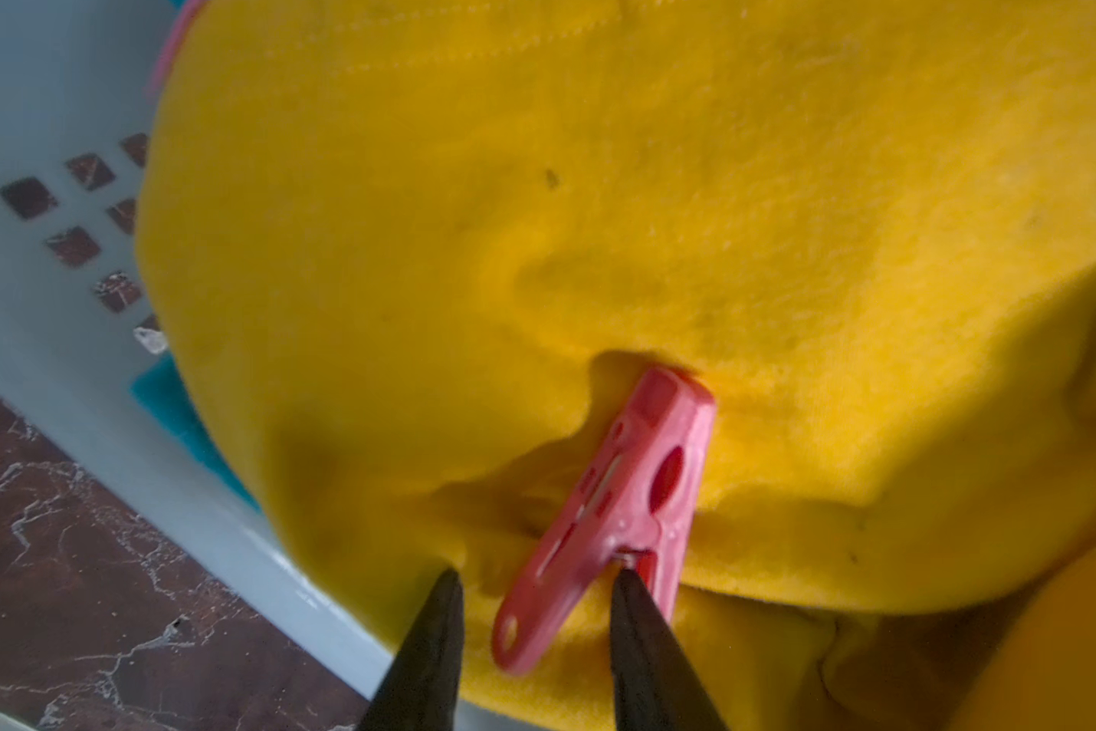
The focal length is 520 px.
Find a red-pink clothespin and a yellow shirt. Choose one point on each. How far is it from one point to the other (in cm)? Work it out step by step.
Red-pink clothespin: pixel (632, 501), depth ≈ 8.3 cm
Yellow shirt: pixel (806, 120), depth ≈ 7.7 cm
Difference across the image ≈ 6.1 cm
Depth difference = 8.3 - 7.7 = 0.6 cm
Straight-line distance = sqrt(difference across the image^2 + depth difference^2) = sqrt(6.1^2 + 0.6^2) = 6.1 cm
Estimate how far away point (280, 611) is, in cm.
12.2
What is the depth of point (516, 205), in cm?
8.6
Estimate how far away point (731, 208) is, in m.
0.082
